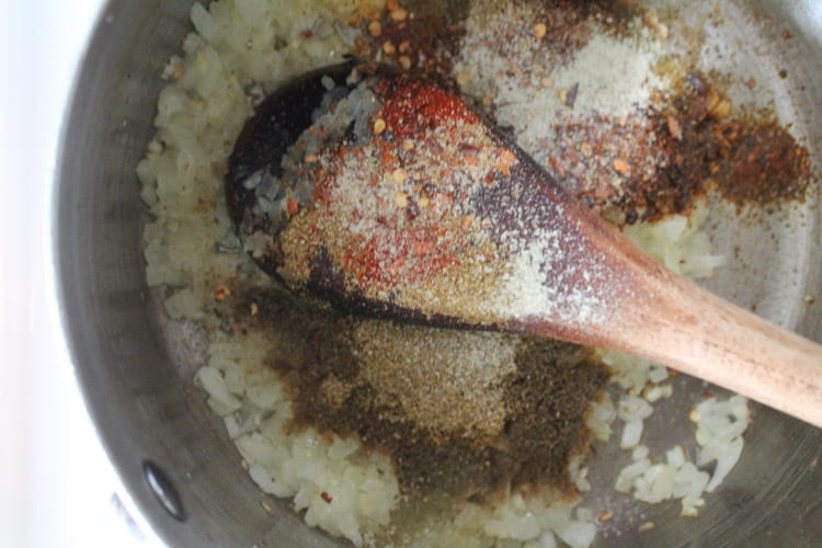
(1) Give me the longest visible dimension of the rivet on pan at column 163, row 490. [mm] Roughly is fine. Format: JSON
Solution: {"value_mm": 13}
